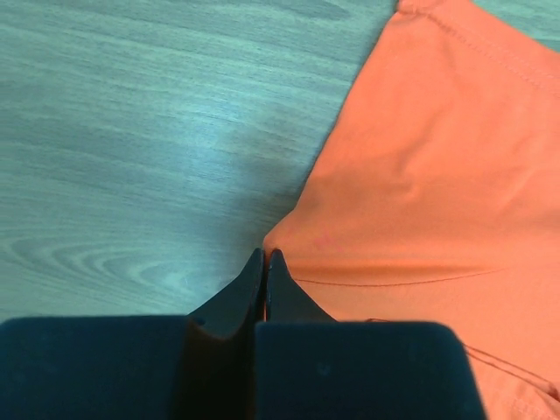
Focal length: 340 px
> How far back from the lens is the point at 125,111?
About 18.3 centimetres.
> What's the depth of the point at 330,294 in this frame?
20.7 centimetres from the camera.
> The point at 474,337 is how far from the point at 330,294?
Close to 9.8 centimetres.
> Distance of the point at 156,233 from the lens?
19.5 centimetres from the camera.
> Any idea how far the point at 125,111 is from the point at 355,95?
My estimate is 12.6 centimetres.
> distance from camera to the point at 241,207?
Its depth is about 19.6 centimetres.
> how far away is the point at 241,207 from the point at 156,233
Approximately 5.1 centimetres.
